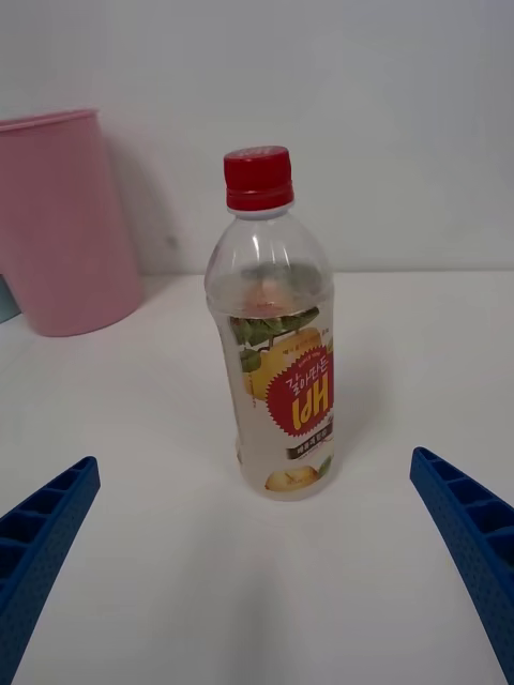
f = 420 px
closest to cam between the surface at x=89, y=54 and the bottle at pixel x=275, y=364? Tell me briefly.
It looks like the bottle at pixel x=275, y=364 is nearer.
Given the surface at x=154, y=51 and the surface at x=254, y=337, return the one closer to the camera. Tell me briefly.
The surface at x=254, y=337 is the nearer one.
How much further from the camera does the pink bin at pixel x=58, y=224 appear to be than the surface at x=56, y=534 in inches? Tell me briefly.
12.6 inches more distance.
